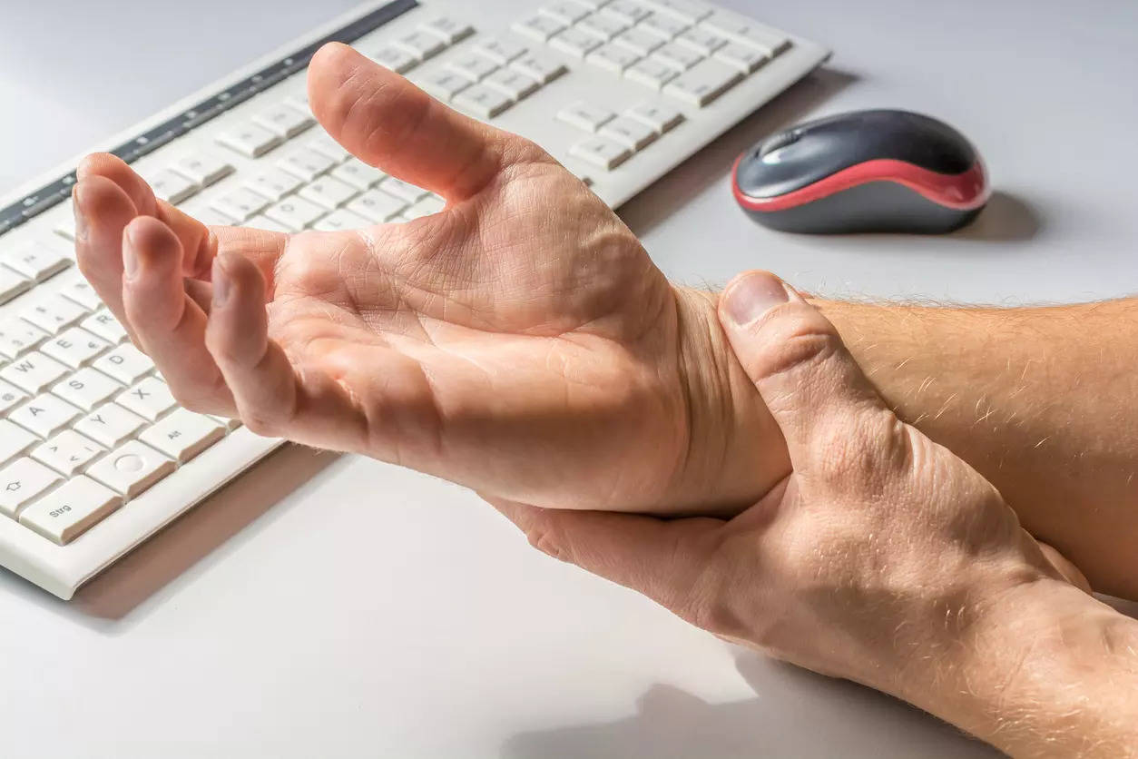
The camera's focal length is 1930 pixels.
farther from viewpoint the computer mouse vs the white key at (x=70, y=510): The computer mouse
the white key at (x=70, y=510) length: 2.6 cm
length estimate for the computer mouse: 8.5 cm
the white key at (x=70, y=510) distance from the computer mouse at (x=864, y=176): 28.5 cm
